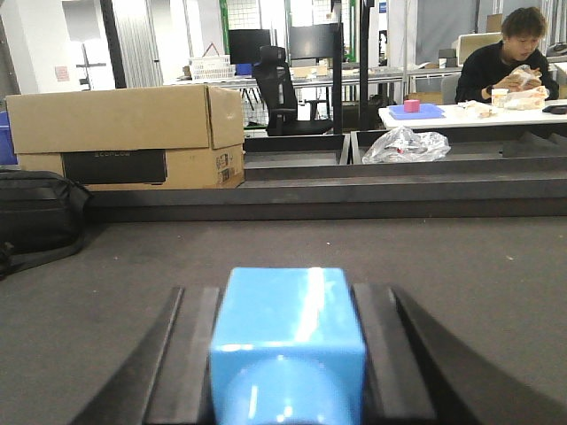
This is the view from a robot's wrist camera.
Give the depth of the person near (505, 53) relative to the camera. (in millimetres) Answer in JSON.
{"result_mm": 2137}

whether the surface at (342, 327) is farther from the viewer than the surface at (540, 356)
Answer in JSON.
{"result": false}

Distance of the surface at (205, 138) from the lens, in millimetres? Answer in JSON.
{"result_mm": 931}

From this vantage point, how far off is the blue block near (288, 323), in millimetres? Answer in JSON.
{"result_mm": 88}

Is the surface at (245, 190) more than 400 mm from where the picture was taken? Answer in JSON.
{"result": true}

Which one's further back, the surface at (514, 237) or the surface at (168, 397)? Answer in JSON.
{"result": "surface at (514, 237)"}

